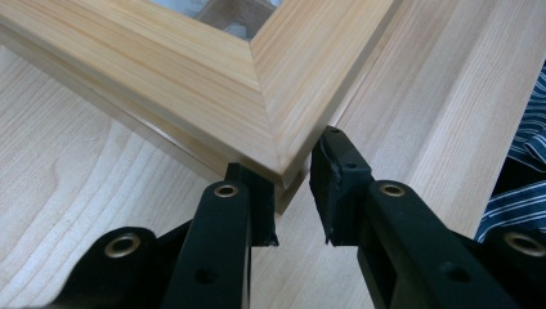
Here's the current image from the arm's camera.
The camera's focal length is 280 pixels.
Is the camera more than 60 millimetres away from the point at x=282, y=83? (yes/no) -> yes
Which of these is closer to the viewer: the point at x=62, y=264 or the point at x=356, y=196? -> the point at x=356, y=196
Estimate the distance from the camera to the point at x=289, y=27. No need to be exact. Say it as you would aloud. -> ninety-three millimetres
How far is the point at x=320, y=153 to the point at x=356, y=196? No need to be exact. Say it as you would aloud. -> twenty-two millimetres
